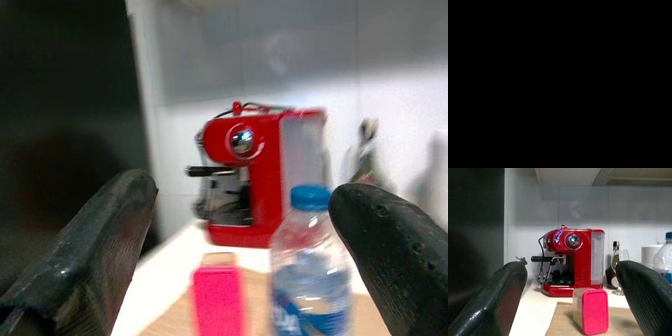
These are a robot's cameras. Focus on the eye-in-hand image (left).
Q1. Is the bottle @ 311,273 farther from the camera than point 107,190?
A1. yes

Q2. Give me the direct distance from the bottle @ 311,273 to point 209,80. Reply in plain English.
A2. Just about 693 millimetres.

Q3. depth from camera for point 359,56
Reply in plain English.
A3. Depth: 644 millimetres.

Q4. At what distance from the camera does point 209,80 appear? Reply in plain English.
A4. Looks like 799 millimetres.

